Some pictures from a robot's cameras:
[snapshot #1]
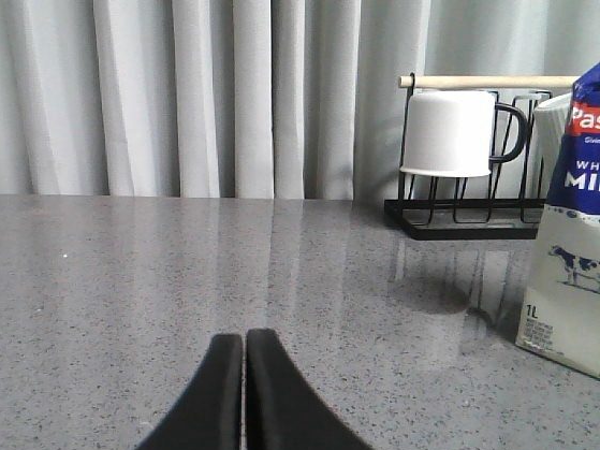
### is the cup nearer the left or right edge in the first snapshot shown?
right

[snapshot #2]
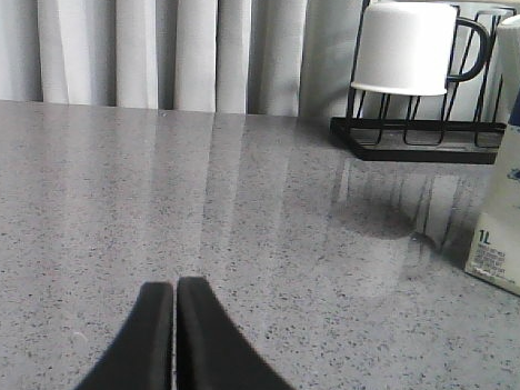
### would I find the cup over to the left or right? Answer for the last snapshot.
right

